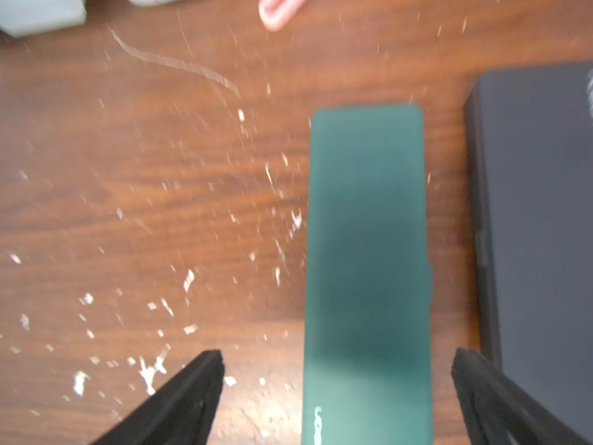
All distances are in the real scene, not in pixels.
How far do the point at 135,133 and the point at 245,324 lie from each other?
17.7 cm

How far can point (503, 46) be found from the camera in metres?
0.161

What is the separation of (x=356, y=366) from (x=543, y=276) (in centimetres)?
10.9

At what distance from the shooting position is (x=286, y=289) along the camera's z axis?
0.561 feet

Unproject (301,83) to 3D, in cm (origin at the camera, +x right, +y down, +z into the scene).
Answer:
(0.5, -10.2, 19.6)

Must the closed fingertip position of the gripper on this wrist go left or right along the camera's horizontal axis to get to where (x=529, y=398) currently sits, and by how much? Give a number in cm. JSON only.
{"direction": "right", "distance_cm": 4.8}

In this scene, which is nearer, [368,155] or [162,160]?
[368,155]

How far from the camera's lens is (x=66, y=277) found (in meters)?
0.223

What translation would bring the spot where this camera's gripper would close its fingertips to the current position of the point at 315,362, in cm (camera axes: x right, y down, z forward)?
(-0.2, 2.2, 4.6)

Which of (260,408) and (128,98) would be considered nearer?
(260,408)

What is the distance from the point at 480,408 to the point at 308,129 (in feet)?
0.571

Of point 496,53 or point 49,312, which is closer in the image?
point 496,53

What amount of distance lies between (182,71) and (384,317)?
243 mm

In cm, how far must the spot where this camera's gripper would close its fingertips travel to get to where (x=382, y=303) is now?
5.5

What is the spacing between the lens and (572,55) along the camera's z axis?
0.148 meters

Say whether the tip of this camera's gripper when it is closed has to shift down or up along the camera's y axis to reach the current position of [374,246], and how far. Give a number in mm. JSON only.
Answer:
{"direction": "up", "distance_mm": 38}

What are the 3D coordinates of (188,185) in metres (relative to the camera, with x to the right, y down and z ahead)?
(-0.082, -0.027, 0.207)

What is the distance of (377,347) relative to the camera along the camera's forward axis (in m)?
0.133

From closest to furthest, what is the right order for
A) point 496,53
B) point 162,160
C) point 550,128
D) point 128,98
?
point 550,128, point 496,53, point 162,160, point 128,98

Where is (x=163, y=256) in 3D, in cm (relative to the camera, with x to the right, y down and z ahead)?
(-9.8, 2.4, 20.2)

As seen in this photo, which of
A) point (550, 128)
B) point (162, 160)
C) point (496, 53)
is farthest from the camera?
point (162, 160)

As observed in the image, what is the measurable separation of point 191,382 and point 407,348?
4.11 inches

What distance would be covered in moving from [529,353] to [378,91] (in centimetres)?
17.6

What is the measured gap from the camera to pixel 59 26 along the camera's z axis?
0.909 feet

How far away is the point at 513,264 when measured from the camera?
0.392 ft

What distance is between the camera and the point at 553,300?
11.1 centimetres

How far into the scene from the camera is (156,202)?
0.212 meters
